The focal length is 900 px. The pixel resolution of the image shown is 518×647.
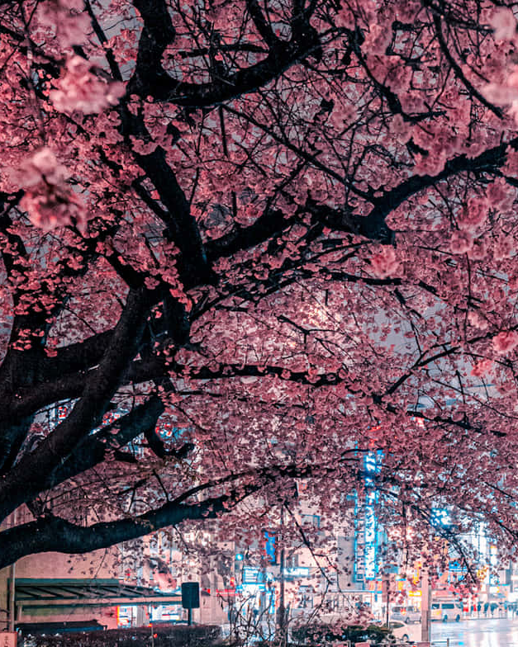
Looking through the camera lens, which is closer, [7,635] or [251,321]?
[7,635]

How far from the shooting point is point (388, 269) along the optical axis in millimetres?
9148

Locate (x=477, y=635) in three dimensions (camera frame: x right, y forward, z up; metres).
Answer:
(14.54, 57.61, -20.82)

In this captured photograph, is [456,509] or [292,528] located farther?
[292,528]

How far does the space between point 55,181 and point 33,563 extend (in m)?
25.8

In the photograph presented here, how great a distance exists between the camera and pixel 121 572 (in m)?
33.6

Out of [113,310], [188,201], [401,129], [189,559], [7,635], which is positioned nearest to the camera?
[401,129]

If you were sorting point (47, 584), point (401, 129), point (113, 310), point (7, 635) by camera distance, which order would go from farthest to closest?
point (47, 584), point (113, 310), point (7, 635), point (401, 129)

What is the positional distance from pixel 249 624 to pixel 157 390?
20.7 m

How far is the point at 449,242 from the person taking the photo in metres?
12.1

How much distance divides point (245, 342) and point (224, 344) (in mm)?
6468

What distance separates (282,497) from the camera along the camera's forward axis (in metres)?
18.8

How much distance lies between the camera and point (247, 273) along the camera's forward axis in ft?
37.1

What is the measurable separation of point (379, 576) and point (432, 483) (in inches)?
483

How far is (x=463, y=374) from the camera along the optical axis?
16441 mm

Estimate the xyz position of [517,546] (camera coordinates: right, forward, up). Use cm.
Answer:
(533, 1786, -463)

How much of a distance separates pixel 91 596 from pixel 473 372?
18.3 m

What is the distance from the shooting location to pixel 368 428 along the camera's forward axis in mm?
16335

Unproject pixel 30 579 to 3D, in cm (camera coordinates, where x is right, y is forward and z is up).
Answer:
(-656, 2752, -757)

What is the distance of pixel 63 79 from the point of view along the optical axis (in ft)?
18.8

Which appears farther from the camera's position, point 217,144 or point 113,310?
point 113,310

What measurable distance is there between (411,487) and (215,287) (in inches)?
327

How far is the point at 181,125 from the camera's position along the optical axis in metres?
10.1
